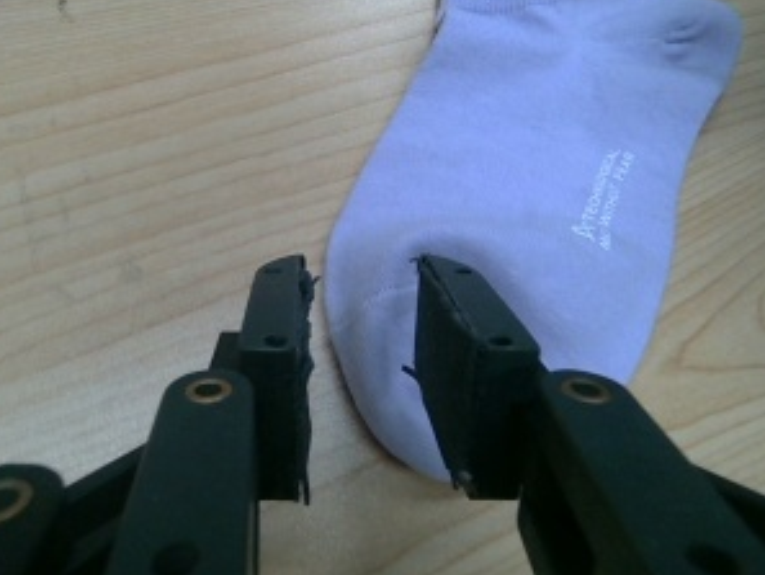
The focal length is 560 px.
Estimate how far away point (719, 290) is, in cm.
14.5
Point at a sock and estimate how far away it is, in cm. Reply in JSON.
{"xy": [521, 176], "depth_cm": 15.3}
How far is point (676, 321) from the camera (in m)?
0.140
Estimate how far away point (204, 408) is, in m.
0.067
